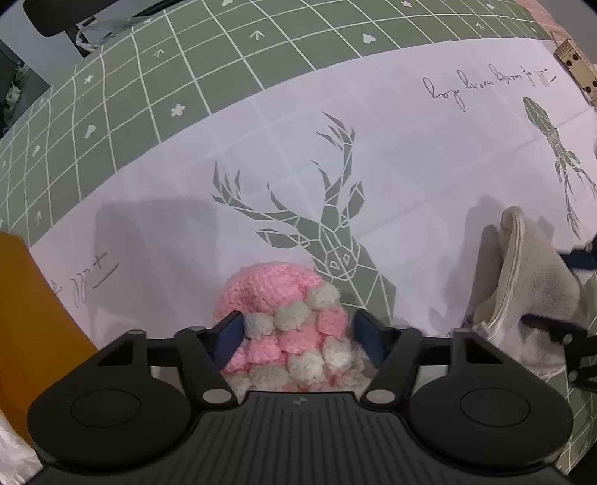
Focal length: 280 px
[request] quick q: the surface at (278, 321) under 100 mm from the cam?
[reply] No
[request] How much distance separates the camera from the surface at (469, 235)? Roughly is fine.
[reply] 6 in
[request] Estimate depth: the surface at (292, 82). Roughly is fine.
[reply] 7 in
